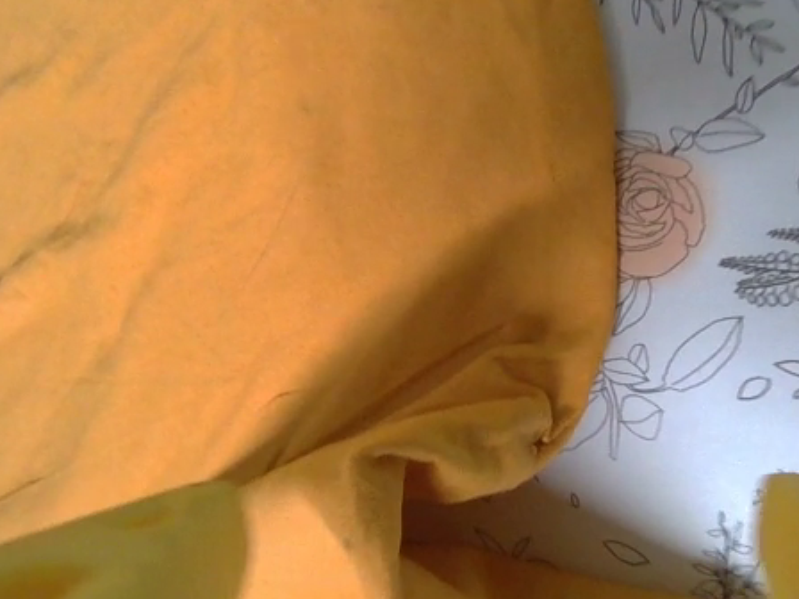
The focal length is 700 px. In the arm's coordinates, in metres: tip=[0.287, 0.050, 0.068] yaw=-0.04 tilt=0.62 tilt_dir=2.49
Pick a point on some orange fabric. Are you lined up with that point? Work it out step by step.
Orange fabric: pixel (268, 202)
Where the gripper would land if lowered straight down: (639, 394)
Error right in the image ≈ -0.102 m
Error up in the image ≈ 0.038 m
Image right, in the arm's axes = (cos(yaw), sin(yaw)) = (cos(-0.04), sin(-0.04)) = (0.999, -0.040)
Image up, in the arm's axes = (-sin(yaw), cos(yaw)) = (0.040, 0.999)
Move = error right × image right + error up × image up = -0.102 × (0.999, -0.040) + 0.038 × (0.040, 0.999) = (-0.100, 0.042) m
Goal = tip + move = (0.287, 0.050) + (-0.100, 0.042) = (0.187, 0.092) m
Length of the move = √((-0.100)² + 0.042²) = 0.108 m
Lined up (within 0.02 m)? 0.108 ≥ 0.02, so no
